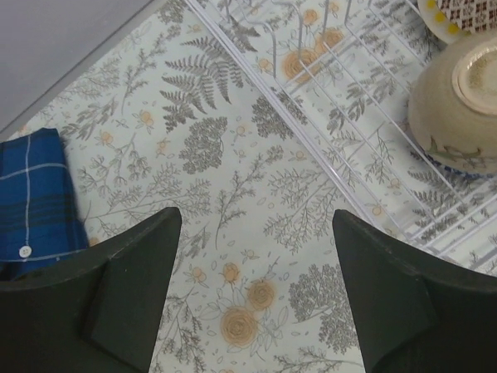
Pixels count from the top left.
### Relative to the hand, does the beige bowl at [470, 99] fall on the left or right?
right

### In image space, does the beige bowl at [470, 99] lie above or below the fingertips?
above

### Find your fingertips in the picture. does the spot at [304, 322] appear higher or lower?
lower

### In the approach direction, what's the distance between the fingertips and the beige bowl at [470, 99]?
10.9 cm

